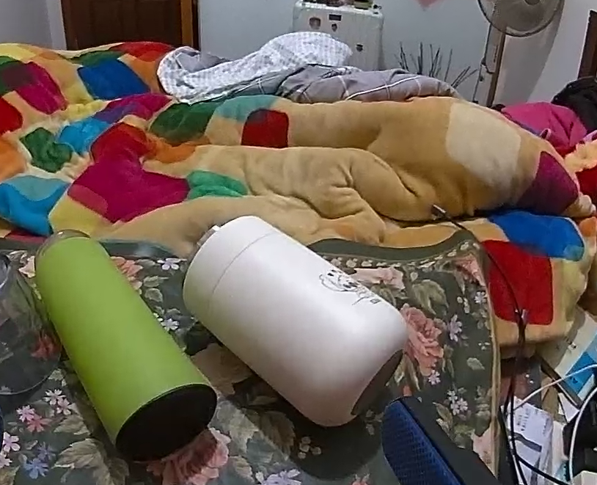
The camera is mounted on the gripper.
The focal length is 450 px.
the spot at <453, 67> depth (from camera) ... 81.7 inches
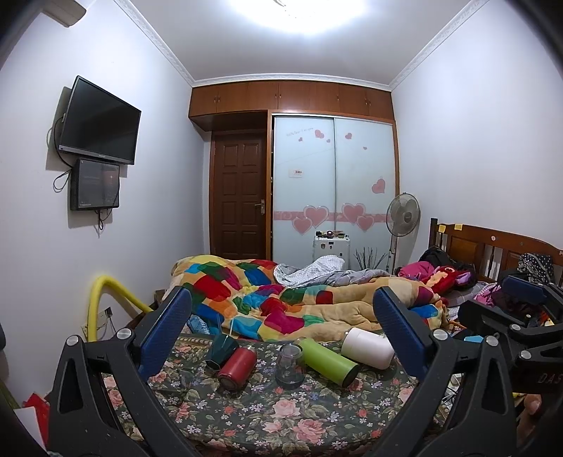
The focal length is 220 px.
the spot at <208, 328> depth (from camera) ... 29.6 inches
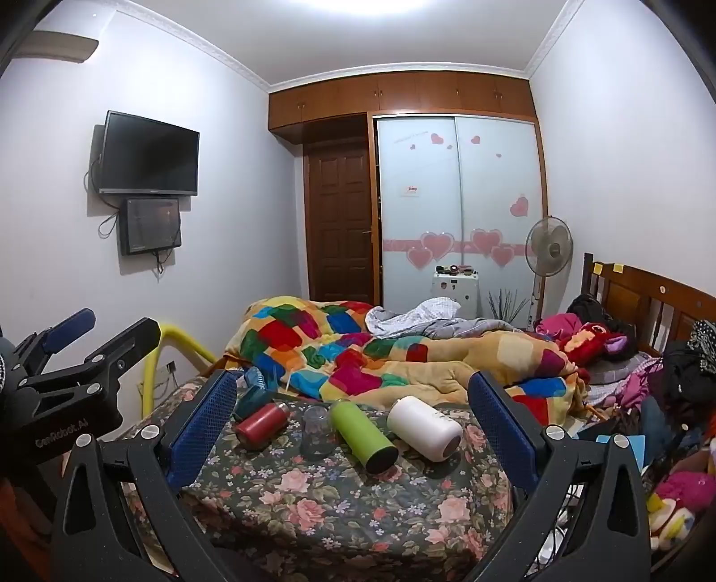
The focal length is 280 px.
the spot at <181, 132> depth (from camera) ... 49.4 inches
